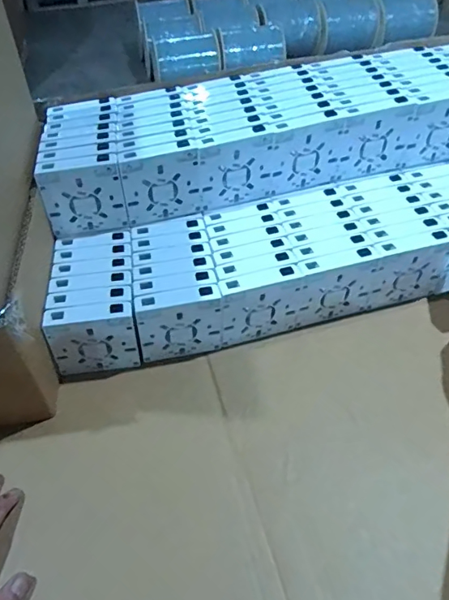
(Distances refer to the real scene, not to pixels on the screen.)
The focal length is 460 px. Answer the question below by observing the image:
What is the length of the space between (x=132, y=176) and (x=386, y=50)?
414 mm

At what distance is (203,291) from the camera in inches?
18.05

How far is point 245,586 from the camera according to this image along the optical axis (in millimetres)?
374

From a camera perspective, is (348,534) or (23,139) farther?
(23,139)

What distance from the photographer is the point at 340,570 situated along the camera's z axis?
0.39 metres

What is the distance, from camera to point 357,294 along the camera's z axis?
532mm

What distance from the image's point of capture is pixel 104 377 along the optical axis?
1.613 feet

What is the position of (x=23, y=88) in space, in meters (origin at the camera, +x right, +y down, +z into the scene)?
(-0.225, -0.238, 0.475)

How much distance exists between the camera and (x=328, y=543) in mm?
396

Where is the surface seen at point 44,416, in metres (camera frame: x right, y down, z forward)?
(-0.179, 0.114, 0.452)

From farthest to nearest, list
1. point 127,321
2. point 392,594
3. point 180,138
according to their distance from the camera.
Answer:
point 180,138 → point 127,321 → point 392,594

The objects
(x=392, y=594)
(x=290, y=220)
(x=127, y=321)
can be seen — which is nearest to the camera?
(x=392, y=594)

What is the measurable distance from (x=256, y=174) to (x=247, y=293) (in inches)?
5.88

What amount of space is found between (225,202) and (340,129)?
0.499ft

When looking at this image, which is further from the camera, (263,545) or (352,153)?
(352,153)

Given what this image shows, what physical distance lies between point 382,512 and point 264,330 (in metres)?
0.20

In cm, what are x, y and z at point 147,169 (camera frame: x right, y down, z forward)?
(-8.2, -14.0, 47.4)

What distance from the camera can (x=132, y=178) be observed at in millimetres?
475

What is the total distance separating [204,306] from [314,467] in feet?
0.56

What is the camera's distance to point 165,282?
0.47m

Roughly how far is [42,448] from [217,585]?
19.2 cm

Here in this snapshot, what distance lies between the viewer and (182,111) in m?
0.52
